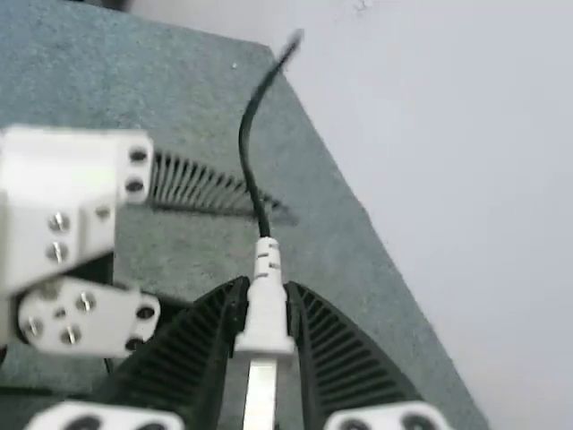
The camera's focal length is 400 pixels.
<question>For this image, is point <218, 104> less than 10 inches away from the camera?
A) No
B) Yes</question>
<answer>A</answer>
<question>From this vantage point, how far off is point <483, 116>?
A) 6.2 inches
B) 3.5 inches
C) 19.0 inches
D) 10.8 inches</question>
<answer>C</answer>
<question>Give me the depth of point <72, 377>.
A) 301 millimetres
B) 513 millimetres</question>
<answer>A</answer>
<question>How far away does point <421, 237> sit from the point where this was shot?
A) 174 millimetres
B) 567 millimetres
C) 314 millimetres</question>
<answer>B</answer>
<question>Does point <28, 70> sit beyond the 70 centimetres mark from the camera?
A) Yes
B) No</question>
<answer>B</answer>
